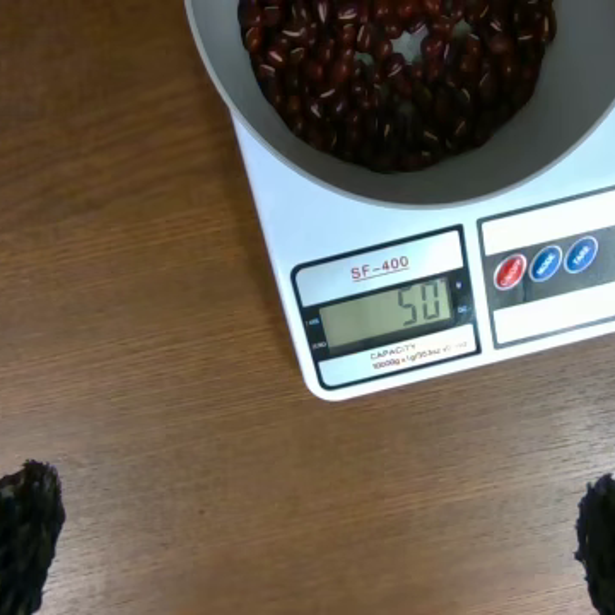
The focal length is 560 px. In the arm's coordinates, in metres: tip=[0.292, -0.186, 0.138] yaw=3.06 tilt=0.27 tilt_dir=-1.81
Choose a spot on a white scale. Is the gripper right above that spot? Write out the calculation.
White scale: pixel (429, 291)
Spot straight below the gripper: (314, 330)
Gap right in the image ≈ 0.046 m
Gap up in the image ≈ 0.017 m
Image right, in the arm's axes = (cos(yaw), sin(yaw)) = (cos(3.06), sin(3.06)) = (-0.997, 0.082)
Image up, in the arm's axes = (-sin(yaw), cos(yaw)) = (-0.082, -0.997)
Move = gap right × image right + gap up × image up = 0.046 × (-0.997, 0.082) + 0.017 × (-0.082, -0.997) = (-0.047, -0.013) m
New position = tip + move = (0.292, -0.186) + (-0.047, -0.013) = (0.245, -0.199) m
Length of the move = √((-0.047)² + (-0.013)²) = 0.049 m
Lined up (within 0.02 m)? 0.049 ≥ 0.02, so no
